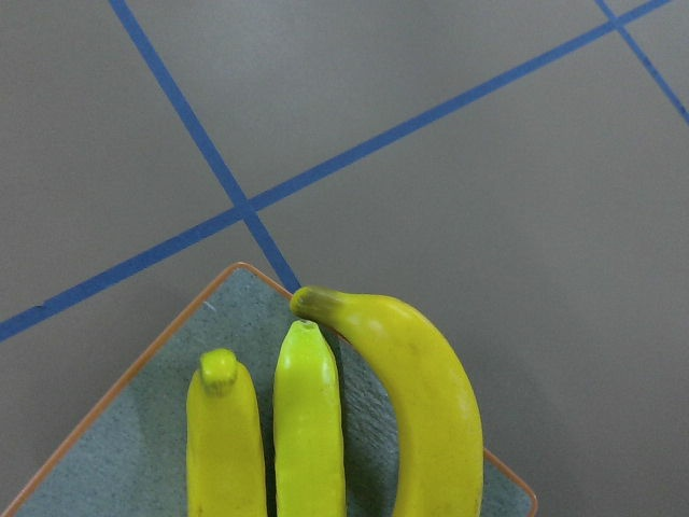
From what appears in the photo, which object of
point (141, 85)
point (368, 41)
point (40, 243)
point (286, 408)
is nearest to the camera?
point (286, 408)

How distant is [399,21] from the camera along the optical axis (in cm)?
41.2

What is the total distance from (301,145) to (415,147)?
0.287 ft

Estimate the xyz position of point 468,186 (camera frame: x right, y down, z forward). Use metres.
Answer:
(0.095, -0.057, 0.383)

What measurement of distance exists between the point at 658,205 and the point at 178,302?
1.292 feet

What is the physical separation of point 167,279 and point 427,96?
243 millimetres

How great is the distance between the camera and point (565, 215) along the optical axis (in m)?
0.398

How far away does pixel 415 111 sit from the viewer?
39.1cm

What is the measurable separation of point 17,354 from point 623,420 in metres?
0.399

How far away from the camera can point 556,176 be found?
0.406 metres

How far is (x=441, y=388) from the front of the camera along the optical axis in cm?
22.6

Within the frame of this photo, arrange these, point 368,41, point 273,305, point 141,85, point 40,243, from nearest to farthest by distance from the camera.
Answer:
1. point 273,305
2. point 40,243
3. point 141,85
4. point 368,41

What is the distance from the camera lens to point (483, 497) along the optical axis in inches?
10.44

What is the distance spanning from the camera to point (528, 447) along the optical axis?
33.8 cm

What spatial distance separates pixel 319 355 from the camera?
0.797ft

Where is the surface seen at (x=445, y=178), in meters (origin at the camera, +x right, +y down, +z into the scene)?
(0.077, -0.063, 0.381)

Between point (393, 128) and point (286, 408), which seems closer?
point (286, 408)

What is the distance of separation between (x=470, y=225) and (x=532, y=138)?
4.02 inches

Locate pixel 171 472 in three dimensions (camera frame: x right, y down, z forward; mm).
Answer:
(-84, 103, 243)

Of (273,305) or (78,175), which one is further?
(78,175)

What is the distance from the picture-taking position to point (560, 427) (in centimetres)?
34.8

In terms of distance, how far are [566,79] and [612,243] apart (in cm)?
15.2

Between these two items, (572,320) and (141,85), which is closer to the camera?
(141,85)
